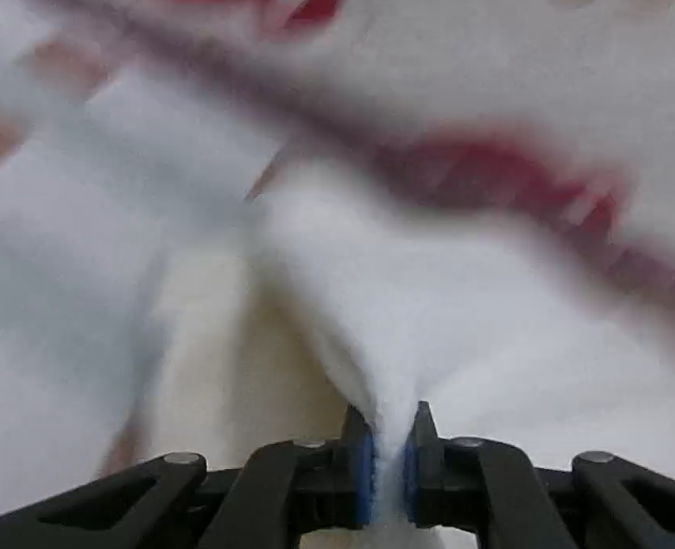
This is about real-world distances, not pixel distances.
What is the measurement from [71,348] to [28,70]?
230 millimetres

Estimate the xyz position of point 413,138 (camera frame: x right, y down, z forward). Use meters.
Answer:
(0.063, -0.114, 0.482)

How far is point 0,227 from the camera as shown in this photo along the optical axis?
0.268 m

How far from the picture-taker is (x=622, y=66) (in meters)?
0.413

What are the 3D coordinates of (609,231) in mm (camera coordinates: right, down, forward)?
(246, -40, 493)

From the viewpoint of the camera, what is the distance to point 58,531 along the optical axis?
0.217 ft

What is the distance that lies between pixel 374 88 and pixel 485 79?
0.090 metres

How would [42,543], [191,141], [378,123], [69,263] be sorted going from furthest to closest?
1. [378,123]
2. [191,141]
3. [69,263]
4. [42,543]

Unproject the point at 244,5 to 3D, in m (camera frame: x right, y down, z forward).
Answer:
(-0.079, -0.220, 0.446)

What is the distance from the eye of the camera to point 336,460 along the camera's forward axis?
0.103 meters

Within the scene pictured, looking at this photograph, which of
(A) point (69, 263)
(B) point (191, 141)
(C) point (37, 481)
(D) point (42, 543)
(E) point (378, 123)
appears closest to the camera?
(D) point (42, 543)

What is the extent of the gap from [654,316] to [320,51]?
406mm

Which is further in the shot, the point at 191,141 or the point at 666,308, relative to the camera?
the point at 666,308

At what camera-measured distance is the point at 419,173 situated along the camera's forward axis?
500 millimetres

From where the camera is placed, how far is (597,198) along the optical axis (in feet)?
1.573

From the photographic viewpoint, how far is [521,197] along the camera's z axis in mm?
492

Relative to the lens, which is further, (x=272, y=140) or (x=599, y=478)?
(x=272, y=140)

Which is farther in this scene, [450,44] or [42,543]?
[450,44]

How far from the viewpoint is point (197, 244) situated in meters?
0.339

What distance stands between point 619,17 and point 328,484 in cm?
44.1

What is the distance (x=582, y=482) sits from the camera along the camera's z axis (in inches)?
3.33

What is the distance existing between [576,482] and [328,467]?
0.141 ft

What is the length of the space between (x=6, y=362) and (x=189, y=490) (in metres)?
0.186
